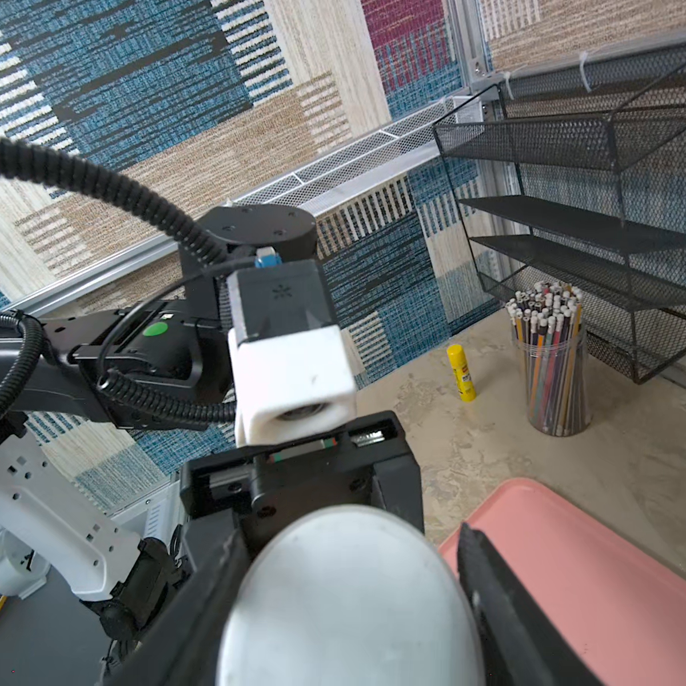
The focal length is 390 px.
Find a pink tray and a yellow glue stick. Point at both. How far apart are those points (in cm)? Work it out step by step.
Pink tray: at (646, 630), depth ≈ 34.8 cm
Yellow glue stick: at (456, 353), depth ≈ 60.6 cm
Offset across the image ≈ 24.8 cm
Depth offset = 60.6 - 34.8 = 25.8 cm
Total distance = √(offset across the image² + depth offset²) = √(24.8² + 25.8²) = 35.8 cm
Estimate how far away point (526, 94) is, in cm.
55.1
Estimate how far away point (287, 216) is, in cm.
22.5
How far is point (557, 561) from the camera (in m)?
0.415
